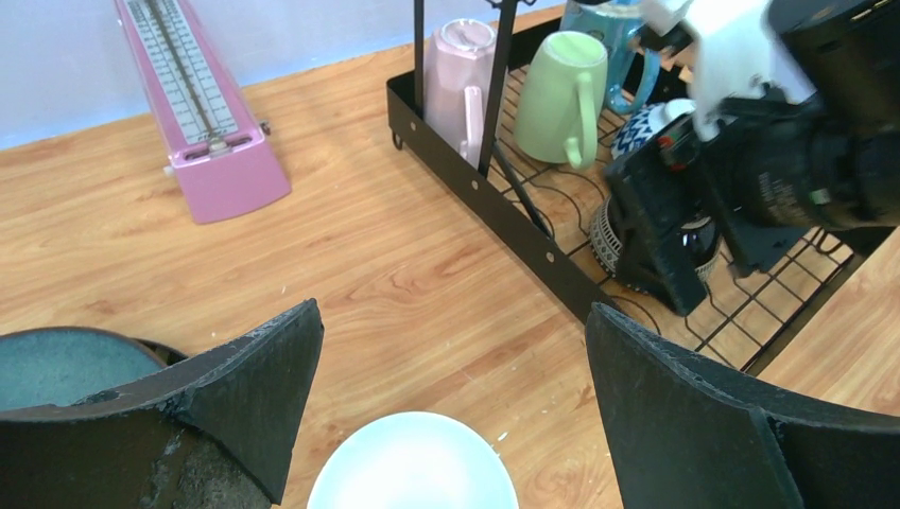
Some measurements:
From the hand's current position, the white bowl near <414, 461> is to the left.
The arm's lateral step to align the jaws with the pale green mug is 9.4 centimetres to the right.
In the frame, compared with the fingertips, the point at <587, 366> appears lower.
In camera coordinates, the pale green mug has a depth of 41.9 centimetres.
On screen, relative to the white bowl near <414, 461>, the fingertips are higher.
